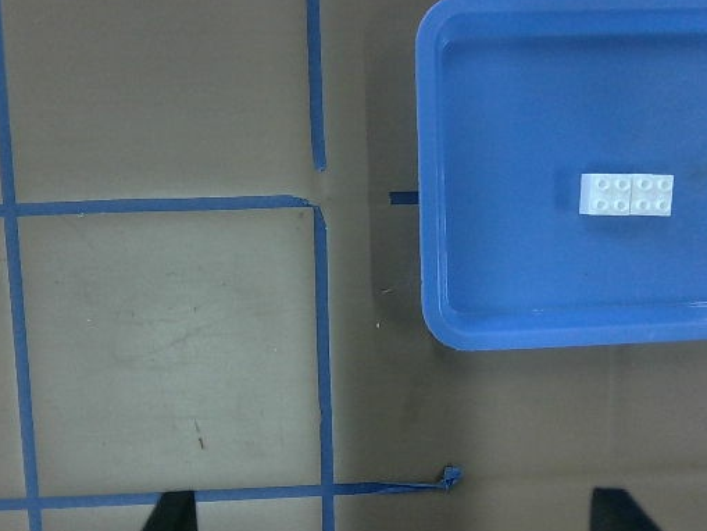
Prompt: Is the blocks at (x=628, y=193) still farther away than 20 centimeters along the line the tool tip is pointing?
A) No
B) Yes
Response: B

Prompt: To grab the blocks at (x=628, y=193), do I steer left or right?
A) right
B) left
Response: A

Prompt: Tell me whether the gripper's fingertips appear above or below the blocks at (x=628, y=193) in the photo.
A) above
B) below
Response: B

